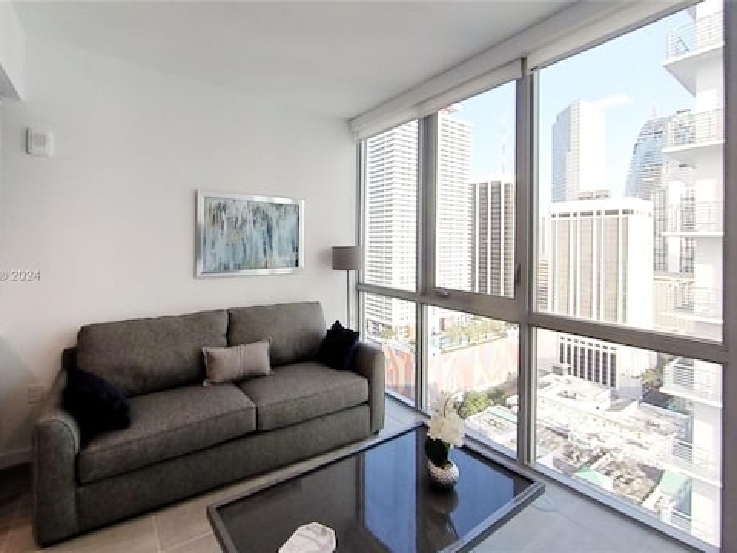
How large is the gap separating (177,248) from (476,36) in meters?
2.52

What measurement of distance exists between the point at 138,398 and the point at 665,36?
11.3ft

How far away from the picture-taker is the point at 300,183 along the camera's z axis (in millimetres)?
3542

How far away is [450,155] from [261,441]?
2.51 meters

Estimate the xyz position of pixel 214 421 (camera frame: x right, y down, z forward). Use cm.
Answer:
(-88, 82, 211)

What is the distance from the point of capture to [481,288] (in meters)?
2.88

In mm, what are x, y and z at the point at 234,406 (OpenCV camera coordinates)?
(-802, 768, 2231)

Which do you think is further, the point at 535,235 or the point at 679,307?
the point at 535,235

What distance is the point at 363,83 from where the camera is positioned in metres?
3.10

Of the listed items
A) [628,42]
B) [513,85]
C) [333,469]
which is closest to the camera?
[333,469]

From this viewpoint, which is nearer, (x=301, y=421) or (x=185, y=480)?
(x=185, y=480)

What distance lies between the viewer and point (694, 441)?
1995 mm

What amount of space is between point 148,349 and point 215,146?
5.43 feet

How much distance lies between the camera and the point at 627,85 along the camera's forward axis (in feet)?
7.13

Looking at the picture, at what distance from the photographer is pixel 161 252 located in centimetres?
282

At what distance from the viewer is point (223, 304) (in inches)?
123

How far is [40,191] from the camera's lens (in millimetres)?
2338

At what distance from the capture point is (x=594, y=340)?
229 cm

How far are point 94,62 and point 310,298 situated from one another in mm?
2428

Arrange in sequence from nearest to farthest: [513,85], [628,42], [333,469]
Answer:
[333,469] → [628,42] → [513,85]

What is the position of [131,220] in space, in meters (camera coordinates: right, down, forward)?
(-1.73, -0.41, 2.67)

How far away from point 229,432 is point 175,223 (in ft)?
5.35

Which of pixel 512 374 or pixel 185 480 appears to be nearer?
pixel 185 480
